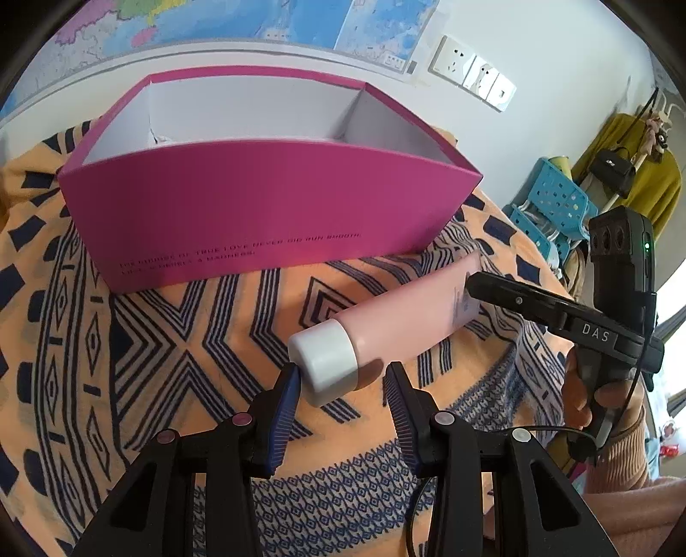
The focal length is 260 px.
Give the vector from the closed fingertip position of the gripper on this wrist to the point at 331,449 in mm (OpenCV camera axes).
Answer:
(-7, 50, 2)

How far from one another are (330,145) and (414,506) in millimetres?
212

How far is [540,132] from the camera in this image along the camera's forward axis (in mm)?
499

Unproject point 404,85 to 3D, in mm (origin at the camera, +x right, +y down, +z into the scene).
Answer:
(107, -376, 340)

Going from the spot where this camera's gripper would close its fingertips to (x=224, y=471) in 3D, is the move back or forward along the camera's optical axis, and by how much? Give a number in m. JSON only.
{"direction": "back", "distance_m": 0.078}

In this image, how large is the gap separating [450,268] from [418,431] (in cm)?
12.4

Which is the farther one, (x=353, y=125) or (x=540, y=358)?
(x=353, y=125)

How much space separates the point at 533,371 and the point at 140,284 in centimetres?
35.7

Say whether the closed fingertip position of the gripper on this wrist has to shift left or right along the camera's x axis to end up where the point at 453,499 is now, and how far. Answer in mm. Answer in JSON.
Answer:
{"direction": "right", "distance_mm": 25}

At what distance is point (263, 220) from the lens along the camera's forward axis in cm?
14.9

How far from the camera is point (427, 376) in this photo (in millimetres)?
179

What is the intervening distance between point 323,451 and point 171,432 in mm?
91

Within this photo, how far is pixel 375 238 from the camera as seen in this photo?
212mm

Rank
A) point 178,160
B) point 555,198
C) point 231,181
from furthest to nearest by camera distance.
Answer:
point 555,198, point 231,181, point 178,160

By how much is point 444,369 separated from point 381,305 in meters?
0.09

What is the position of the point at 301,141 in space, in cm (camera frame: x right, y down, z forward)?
(-2.1, -7.8, 11.3)

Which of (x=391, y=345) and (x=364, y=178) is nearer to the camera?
(x=391, y=345)

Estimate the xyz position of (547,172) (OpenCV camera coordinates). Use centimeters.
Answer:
(67.4, -42.2, 60.0)

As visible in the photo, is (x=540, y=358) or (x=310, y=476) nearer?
(x=310, y=476)

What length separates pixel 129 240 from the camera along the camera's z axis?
0.11m

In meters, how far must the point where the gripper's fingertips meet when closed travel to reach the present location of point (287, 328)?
0.06

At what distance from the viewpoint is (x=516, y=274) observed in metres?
0.31

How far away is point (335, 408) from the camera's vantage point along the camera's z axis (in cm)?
14.8

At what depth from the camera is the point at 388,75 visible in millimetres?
318

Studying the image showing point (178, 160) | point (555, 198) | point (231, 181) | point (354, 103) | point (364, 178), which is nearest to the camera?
point (178, 160)

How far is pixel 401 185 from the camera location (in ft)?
0.55

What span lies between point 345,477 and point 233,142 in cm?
18.1
